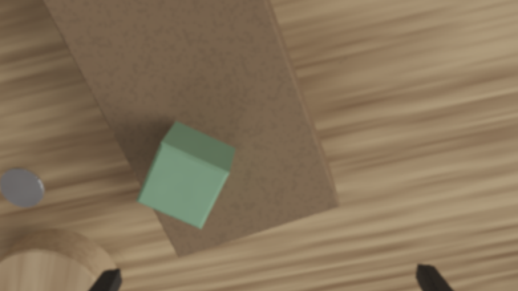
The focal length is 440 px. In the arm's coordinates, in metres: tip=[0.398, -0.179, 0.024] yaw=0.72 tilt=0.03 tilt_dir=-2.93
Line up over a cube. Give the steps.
Cube: at (186, 174)
Going straight down, the gripper lands at: (272, 181)
Offset right in the image ≈ -0.027 m
Offset up in the image ≈ 0.013 m
Image right, in the arm's axes = (cos(yaw), sin(yaw)) = (cos(0.72), sin(0.72)) = (0.752, 0.659)
Image up, in the arm's axes = (-sin(yaw), cos(yaw)) = (-0.659, 0.752)
Move = offset right × image right + offset up × image up = -0.027 × (0.752, 0.659) + 0.013 × (-0.659, 0.752) = (-0.029, -0.008) m
New position = tip + move = (0.398, -0.179) + (-0.029, -0.008) = (0.369, -0.187) m
Distance to move = √((-0.029)² + (-0.008)²) = 0.030 m
Already lined up (within 0.02 m)? 0.030 ≥ 0.02, so no
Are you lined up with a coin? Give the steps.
Coin: at (21, 186)
Going straight down, the gripper lands at: (272, 181)
Offset right in the image ≈ -0.122 m
Offset up in the image ≈ -0.022 m
Image right, in the arm's axes = (cos(yaw), sin(yaw)) = (cos(0.72), sin(0.72)) = (0.752, 0.659)
Image up, in the arm's axes = (-sin(yaw), cos(yaw)) = (-0.659, 0.752)
Move = offset right × image right + offset up × image up = -0.122 × (0.752, 0.659) + (-0.022) × (-0.659, 0.752) = (-0.077, -0.097) m
New position = tip + move = (0.398, -0.179) + (-0.077, -0.097) = (0.321, -0.276) m
Distance to move = √((-0.077)² + (-0.097)²) = 0.124 m
Lined up (within 0.02 m)? 0.124 ≥ 0.02, so no
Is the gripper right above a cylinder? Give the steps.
Cylinder: at (43, 282)
Going straight down, the gripper lands at: (272, 181)
Offset right in the image ≈ -0.111 m
Offset up in the image ≈ -0.064 m
Image right, in the arm's axes = (cos(yaw), sin(yaw)) = (cos(0.72), sin(0.72)) = (0.752, 0.659)
Image up, in the arm's axes = (-sin(yaw), cos(yaw)) = (-0.659, 0.752)
Move = offset right × image right + offset up × image up = -0.111 × (0.752, 0.659) + (-0.064) × (-0.659, 0.752) = (-0.041, -0.121) m
New position = tip + move = (0.398, -0.179) + (-0.041, -0.121) = (0.357, -0.300) m
Distance to move = √((-0.041)² + (-0.121)²) = 0.128 m
Lined up (within 0.02 m)? 0.128 ≥ 0.02, so no
